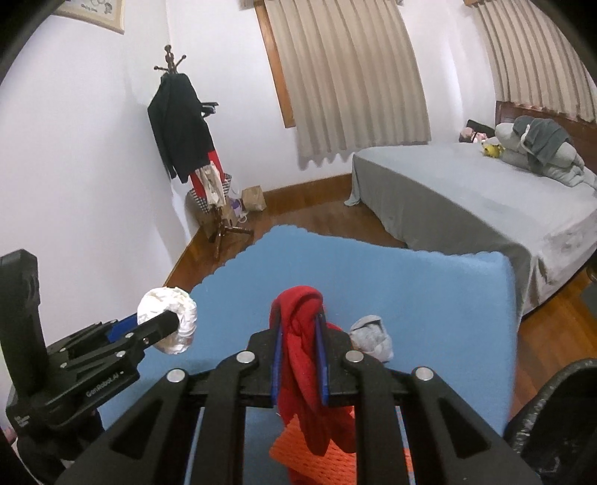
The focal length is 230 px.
Give the 3D distance separating the surface at (399, 130) and the surface at (241, 274).
2.5 metres

How far into the scene is the surface at (241, 274), counting from the camera?
0.5 metres

Give the depth of the surface at (399, 130) relative to the camera.
2.1 metres

Measure how far the surface at (158, 209) and the surface at (362, 95) are from each other.
2.2 metres

